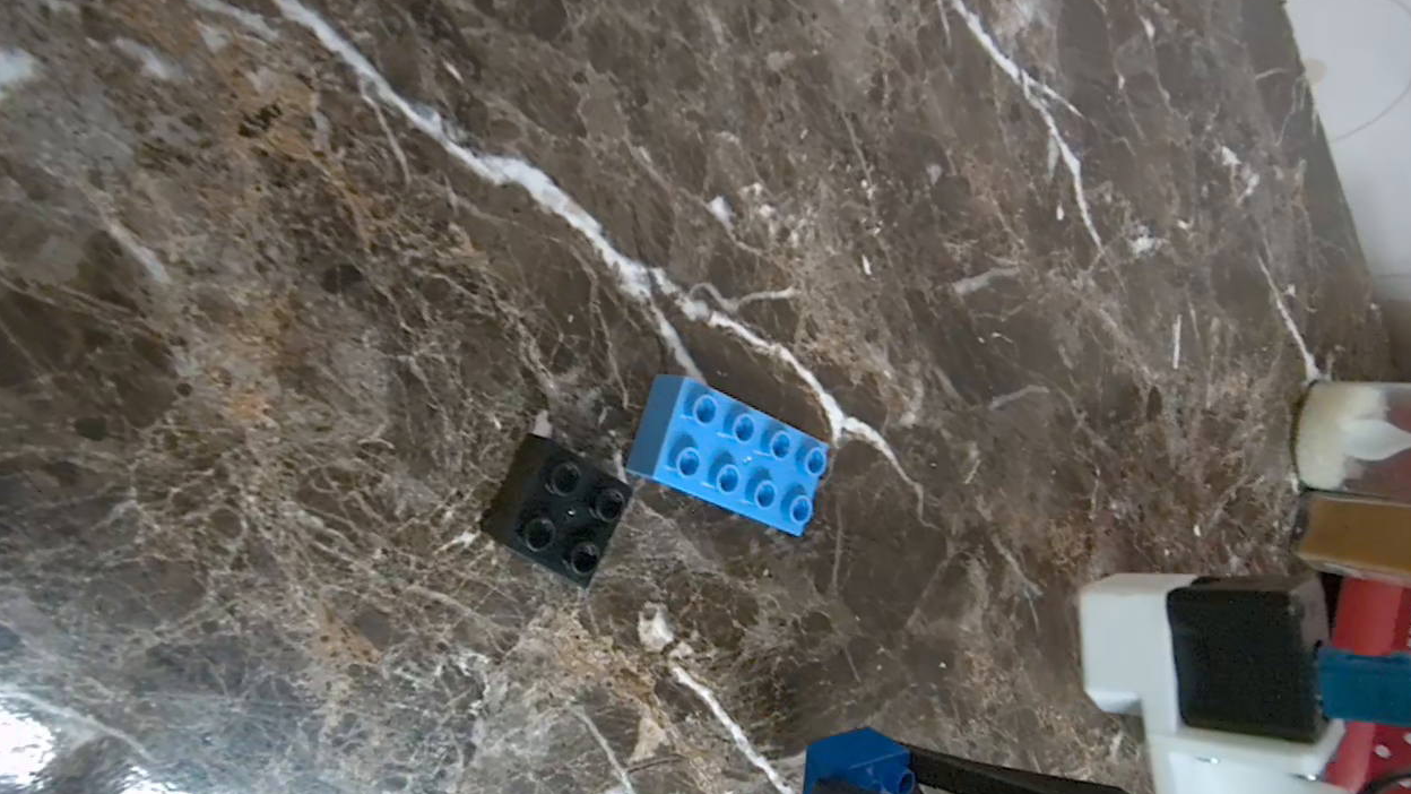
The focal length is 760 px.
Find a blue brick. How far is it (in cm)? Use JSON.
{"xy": [712, 449], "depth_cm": 24.1}
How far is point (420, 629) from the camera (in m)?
0.221
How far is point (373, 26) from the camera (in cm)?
20.1
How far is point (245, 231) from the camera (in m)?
0.191
